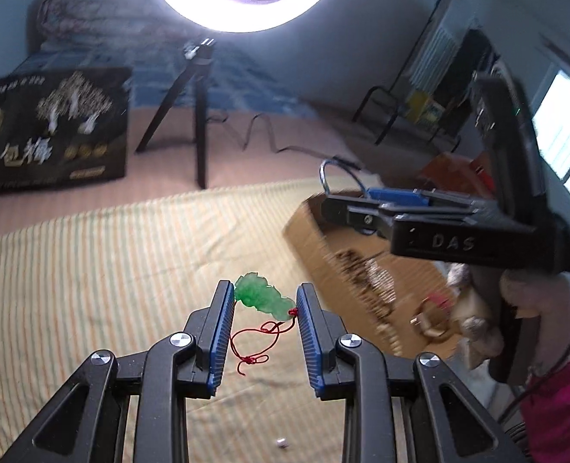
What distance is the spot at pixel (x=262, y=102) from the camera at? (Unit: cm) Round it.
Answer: 69 centimeters
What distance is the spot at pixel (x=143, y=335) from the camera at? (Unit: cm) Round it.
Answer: 20 centimeters
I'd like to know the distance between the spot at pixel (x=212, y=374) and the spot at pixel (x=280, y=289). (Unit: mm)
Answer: 228 millimeters
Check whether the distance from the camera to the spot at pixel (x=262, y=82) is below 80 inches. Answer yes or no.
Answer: Yes
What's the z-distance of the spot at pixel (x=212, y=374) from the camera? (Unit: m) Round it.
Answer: 0.07 meters
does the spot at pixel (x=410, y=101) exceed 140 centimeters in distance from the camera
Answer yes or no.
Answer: Yes
